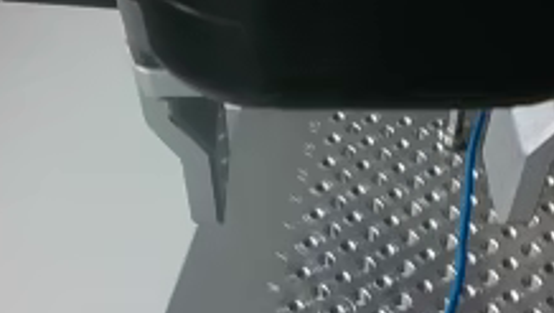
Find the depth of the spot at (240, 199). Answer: 42.6 centimetres
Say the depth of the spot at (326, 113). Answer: 47.3 centimetres
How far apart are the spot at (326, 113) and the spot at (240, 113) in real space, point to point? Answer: 5.4 centimetres
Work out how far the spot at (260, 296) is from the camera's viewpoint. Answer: 37.8 centimetres
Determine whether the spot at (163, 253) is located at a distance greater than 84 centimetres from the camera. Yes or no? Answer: Yes
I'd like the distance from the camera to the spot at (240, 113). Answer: 47.9 centimetres
